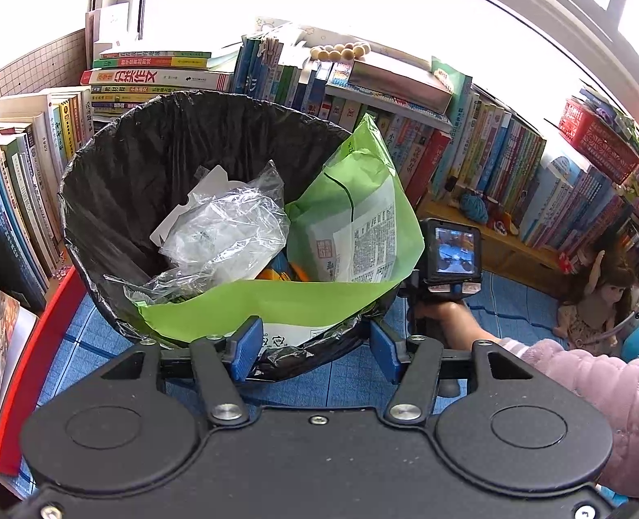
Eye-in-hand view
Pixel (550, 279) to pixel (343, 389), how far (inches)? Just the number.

22.9

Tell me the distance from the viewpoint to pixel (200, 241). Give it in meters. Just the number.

0.238

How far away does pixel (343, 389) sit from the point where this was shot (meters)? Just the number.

0.363

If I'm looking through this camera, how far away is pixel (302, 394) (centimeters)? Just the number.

34.7

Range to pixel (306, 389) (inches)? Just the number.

13.9

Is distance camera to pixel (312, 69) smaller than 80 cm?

yes

